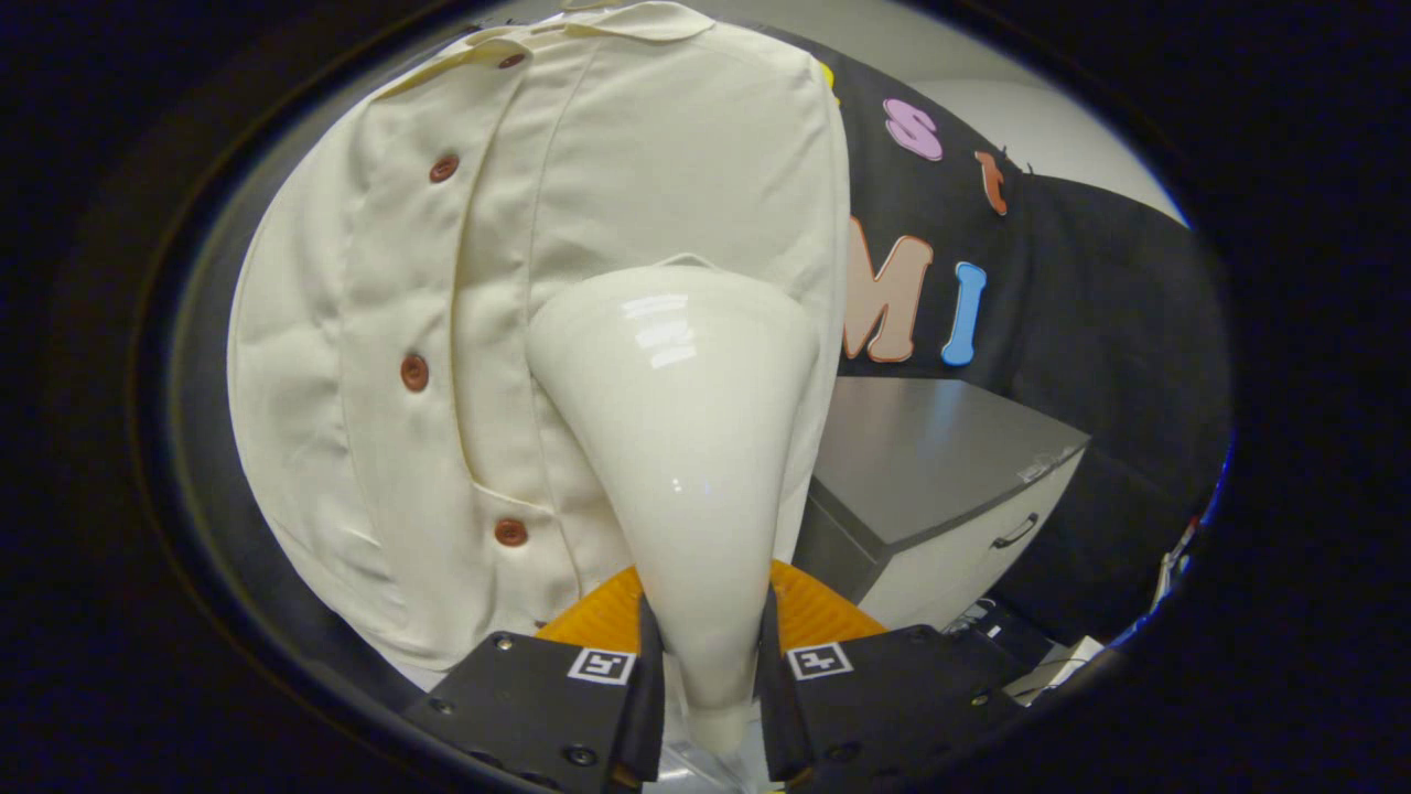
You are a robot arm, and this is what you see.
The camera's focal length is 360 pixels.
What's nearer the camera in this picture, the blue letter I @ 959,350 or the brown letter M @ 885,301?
The nearer one is the brown letter M.
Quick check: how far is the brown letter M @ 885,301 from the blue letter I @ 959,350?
It comes to 13 inches.
